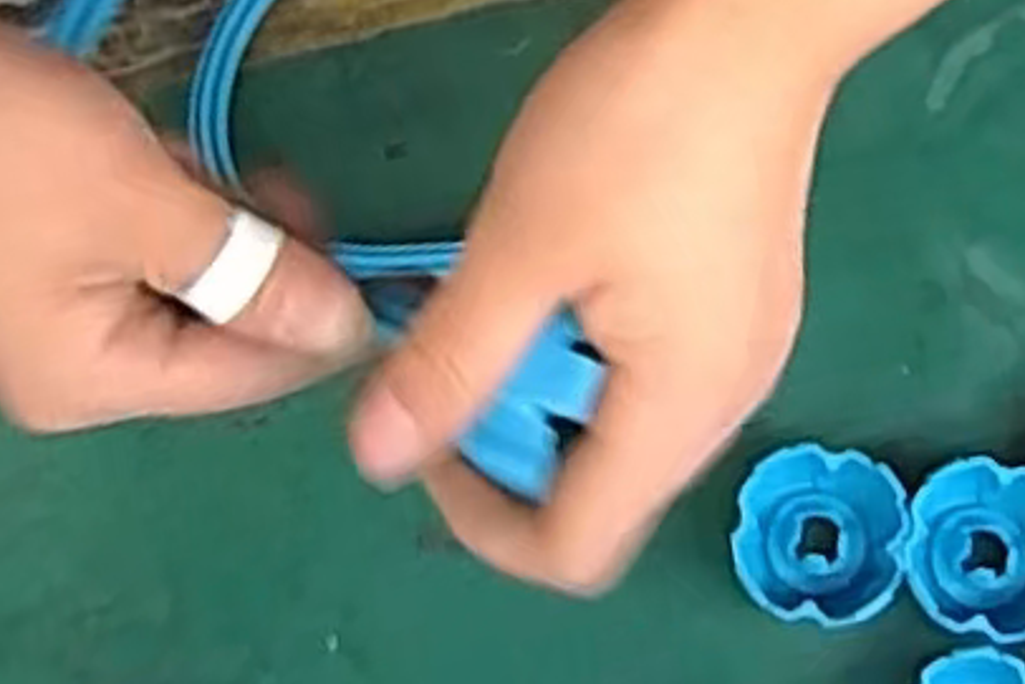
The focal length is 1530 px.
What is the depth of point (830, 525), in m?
0.42
